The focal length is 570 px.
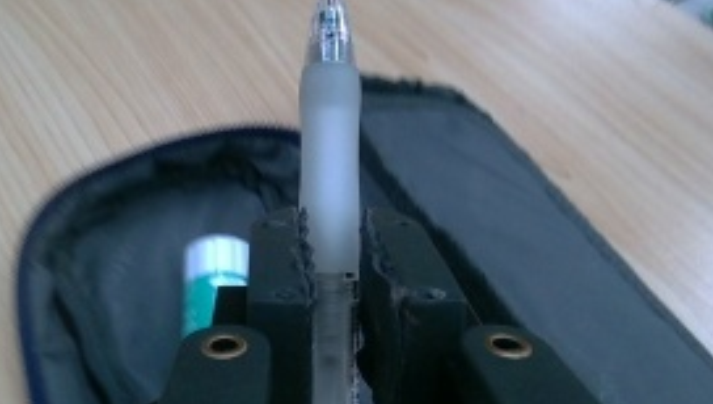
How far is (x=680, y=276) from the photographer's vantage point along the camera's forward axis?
26.4 cm

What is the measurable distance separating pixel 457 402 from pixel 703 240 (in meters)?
0.25

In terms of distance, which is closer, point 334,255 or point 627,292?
point 334,255

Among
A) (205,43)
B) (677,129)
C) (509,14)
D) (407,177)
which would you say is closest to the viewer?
(407,177)

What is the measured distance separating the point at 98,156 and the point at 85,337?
97 mm

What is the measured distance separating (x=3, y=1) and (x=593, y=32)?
1.127ft

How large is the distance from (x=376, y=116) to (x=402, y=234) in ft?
0.46

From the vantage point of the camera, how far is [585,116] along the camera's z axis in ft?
1.05

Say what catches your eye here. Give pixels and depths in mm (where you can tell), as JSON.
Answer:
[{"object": "clear pen", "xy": [328, 132]}, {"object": "open pencil case", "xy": [530, 274], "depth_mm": 200}]

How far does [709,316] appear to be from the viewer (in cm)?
25.3

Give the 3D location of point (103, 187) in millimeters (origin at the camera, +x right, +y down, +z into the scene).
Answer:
(-90, -5, 194)

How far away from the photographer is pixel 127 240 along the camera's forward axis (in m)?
0.20

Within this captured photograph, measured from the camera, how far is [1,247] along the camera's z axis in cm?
20.8

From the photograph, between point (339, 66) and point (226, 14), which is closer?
point (339, 66)

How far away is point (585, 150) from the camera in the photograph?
30.2 centimetres

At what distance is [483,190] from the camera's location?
228 mm

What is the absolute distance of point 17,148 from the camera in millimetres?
237

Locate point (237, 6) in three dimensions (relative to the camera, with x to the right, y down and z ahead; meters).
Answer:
(-0.069, -0.112, 0.325)
